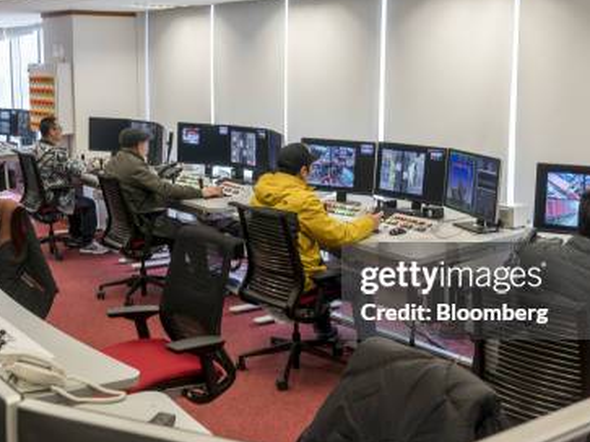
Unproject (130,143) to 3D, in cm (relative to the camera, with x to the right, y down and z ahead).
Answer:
(-125, -59, 580)

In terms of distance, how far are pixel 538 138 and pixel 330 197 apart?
162 cm

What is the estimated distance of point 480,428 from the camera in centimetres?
174

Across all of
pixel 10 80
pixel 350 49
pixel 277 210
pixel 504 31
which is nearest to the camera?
pixel 277 210

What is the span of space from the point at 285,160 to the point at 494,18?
104 inches

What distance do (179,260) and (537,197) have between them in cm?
209

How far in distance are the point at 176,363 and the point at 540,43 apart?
3.99 m

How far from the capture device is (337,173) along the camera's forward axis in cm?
552

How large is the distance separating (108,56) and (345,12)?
3666 mm

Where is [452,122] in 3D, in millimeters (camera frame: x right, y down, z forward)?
(1302, -817, 6440)

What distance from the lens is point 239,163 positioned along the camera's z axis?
6.54 m

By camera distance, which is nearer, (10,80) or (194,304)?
(194,304)

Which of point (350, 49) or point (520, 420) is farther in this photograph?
point (350, 49)

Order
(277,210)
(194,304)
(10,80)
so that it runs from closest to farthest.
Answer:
1. (194,304)
2. (277,210)
3. (10,80)

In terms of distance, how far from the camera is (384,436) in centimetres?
182

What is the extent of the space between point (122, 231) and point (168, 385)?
2.89m

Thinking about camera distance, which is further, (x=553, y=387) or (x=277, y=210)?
(x=277, y=210)

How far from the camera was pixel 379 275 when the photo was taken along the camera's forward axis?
4316mm

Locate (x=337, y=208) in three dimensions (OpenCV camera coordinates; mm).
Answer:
(286, -85, 5301)

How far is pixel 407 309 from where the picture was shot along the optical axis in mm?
4625

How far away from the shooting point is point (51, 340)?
8.59 feet

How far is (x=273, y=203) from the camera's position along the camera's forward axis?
4310 mm

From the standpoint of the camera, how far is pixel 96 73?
9.43m
